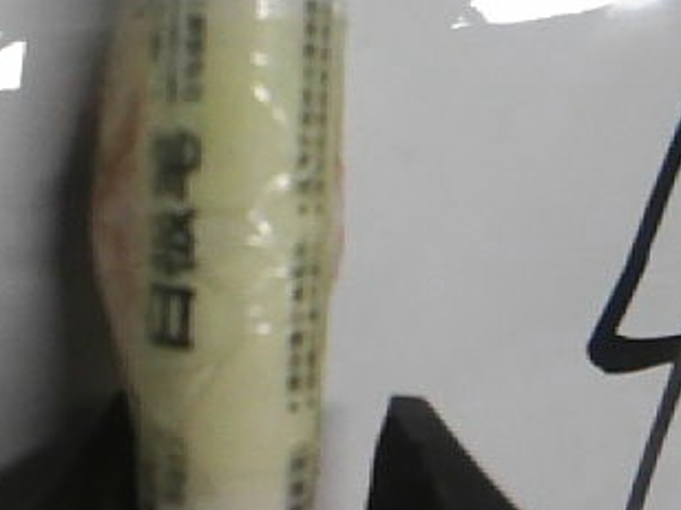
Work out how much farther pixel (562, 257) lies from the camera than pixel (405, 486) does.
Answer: roughly 3.1cm
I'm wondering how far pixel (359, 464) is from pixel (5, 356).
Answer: roughly 4.6cm
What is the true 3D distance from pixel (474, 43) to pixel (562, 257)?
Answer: roughly 3.0cm
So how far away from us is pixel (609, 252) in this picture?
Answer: roughly 13.4cm
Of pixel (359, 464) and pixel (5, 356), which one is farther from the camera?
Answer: pixel (359, 464)
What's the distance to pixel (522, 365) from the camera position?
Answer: roughly 13.3cm
